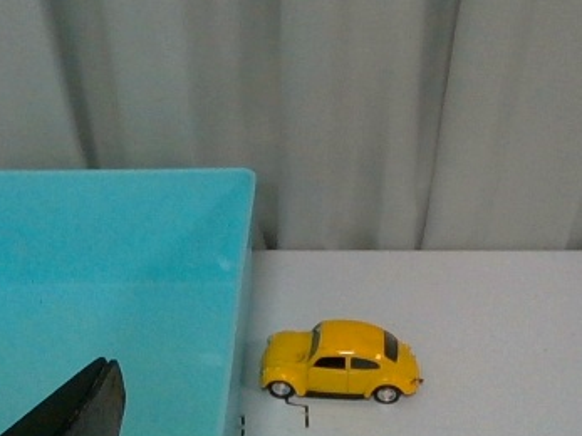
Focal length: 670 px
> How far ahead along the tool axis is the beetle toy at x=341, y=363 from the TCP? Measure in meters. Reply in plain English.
Moving straight along its axis, the tool tip reaches the level of the beetle toy at x=341, y=363 after 0.251 meters.
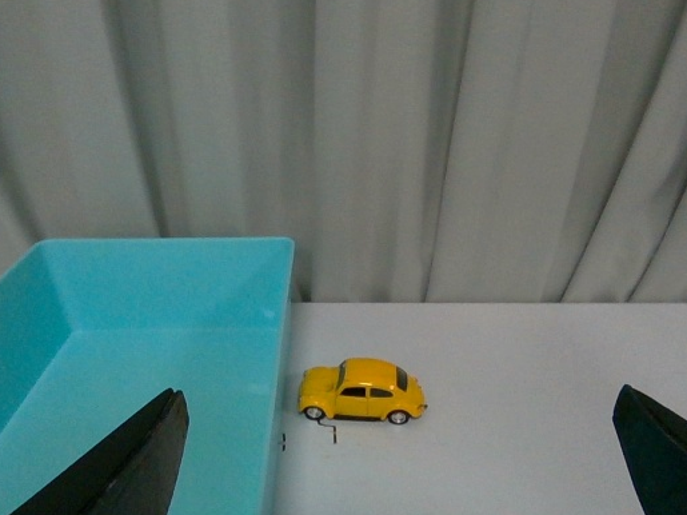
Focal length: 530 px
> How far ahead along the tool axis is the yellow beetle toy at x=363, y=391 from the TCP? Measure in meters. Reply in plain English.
Moving straight along its axis, the tool tip reaches the level of the yellow beetle toy at x=363, y=391 after 0.251 meters.
